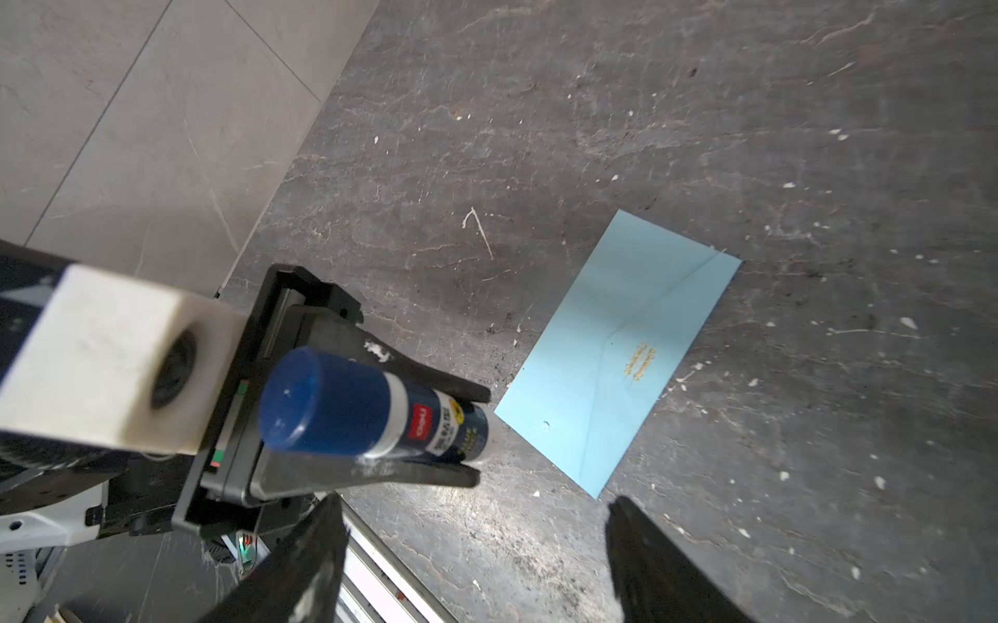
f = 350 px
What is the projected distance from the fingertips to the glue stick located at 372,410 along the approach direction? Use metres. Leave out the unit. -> 0.013
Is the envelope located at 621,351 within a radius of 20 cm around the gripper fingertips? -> No
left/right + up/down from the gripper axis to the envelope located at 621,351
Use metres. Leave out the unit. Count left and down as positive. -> [-0.129, 0.079]
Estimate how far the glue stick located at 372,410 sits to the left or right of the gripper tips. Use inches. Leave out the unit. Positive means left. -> 1.1
